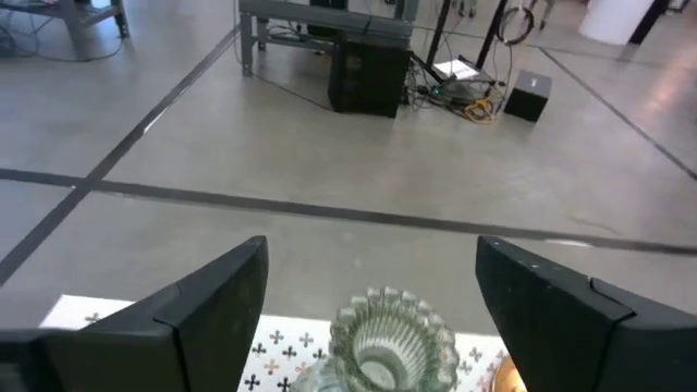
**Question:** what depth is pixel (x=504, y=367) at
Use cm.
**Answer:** about 19.3 cm

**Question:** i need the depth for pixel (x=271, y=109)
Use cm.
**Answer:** about 235.9 cm

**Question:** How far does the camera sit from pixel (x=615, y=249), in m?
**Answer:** about 1.769 m

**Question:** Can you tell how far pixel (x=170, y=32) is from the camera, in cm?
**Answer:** about 317.6 cm

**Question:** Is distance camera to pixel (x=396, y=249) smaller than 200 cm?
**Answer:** yep

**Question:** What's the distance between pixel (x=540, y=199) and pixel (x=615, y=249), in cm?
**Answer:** about 43.0 cm

